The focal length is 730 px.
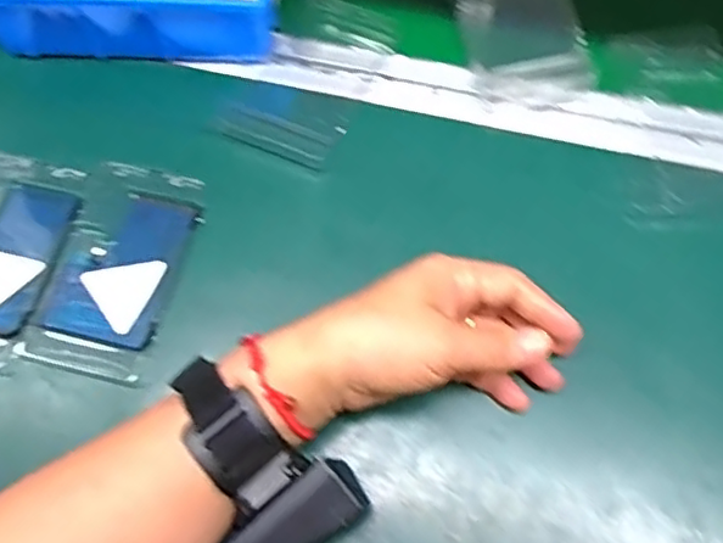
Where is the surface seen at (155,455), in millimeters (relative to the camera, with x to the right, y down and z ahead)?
(-91, 79, 339)

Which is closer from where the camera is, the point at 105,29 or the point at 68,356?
the point at 68,356

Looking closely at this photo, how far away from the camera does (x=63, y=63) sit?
49.6 cm

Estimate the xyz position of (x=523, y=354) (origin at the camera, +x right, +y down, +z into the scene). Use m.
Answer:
(0.079, 0.038, 0.355)

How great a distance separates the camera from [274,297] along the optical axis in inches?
17.71

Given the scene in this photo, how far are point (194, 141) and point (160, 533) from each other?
0.23 m

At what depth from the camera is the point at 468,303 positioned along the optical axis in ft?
1.21

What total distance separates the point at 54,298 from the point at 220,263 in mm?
95

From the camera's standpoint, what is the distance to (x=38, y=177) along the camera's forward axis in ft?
1.49

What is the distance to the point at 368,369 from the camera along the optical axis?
34.2cm

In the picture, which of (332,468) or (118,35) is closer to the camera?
(332,468)

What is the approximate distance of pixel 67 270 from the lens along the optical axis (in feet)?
1.41

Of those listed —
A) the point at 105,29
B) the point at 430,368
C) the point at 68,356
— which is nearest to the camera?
the point at 430,368

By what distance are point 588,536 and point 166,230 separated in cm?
28.7

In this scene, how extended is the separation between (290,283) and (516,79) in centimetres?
19.4

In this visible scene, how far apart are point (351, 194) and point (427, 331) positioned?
14.2 cm

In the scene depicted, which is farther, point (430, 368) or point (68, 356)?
point (68, 356)

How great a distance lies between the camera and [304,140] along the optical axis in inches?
18.06

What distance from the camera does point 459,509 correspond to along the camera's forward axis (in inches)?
15.43

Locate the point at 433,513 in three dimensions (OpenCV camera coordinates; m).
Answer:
(0.038, 0.122, 0.393)

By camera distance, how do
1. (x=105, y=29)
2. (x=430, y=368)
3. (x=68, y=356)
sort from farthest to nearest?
(x=105, y=29) → (x=68, y=356) → (x=430, y=368)

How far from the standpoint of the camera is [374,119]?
45.5cm

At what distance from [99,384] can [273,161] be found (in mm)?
162
